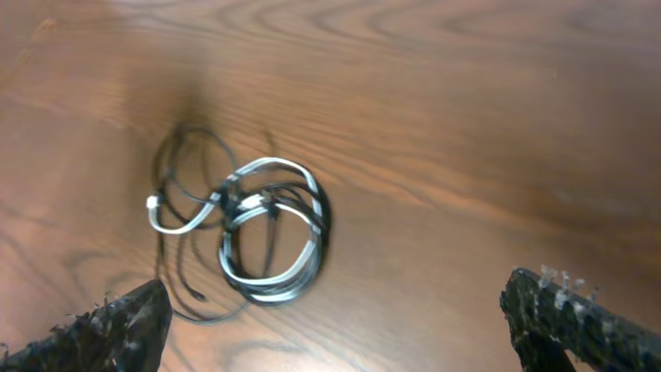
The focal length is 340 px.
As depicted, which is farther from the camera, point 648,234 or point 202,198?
point 202,198

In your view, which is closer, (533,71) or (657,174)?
(657,174)

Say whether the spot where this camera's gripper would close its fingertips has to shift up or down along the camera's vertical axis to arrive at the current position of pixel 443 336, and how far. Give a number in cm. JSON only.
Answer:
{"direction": "down", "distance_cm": 10.4}

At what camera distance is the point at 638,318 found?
10.56 inches

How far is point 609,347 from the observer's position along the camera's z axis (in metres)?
0.061

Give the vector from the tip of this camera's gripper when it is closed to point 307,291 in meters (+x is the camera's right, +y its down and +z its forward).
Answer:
(-0.021, 0.080, 0.264)

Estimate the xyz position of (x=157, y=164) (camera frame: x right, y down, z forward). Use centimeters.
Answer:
(-25.3, -2.9, 49.7)

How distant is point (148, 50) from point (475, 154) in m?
0.591

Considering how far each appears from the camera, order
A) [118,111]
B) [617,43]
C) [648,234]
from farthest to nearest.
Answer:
[118,111]
[617,43]
[648,234]

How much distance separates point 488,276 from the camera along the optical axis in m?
0.312

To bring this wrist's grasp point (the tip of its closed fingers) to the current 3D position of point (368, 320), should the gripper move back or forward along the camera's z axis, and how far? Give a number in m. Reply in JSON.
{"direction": "forward", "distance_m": 0.235}

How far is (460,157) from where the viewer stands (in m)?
0.361

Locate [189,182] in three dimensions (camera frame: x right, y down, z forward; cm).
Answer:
(-19.2, -0.3, 46.5)

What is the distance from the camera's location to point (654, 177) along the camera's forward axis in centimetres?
30.0

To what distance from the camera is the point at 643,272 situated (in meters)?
0.278

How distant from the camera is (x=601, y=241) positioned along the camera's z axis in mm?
294

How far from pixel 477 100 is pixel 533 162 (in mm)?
92

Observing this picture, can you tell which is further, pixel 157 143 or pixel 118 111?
pixel 118 111

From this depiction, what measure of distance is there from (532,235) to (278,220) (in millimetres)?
266

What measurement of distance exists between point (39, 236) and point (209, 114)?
333mm

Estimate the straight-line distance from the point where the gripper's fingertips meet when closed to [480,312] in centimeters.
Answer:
26.4

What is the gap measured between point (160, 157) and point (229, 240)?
0.196m

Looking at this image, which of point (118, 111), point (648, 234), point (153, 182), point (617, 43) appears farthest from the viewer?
point (118, 111)

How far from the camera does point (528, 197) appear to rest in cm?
32.6

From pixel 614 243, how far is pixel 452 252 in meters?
0.134

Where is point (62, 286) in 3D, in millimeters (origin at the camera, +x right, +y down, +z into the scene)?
(-375, 145, 469)

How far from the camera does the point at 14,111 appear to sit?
26.73 inches
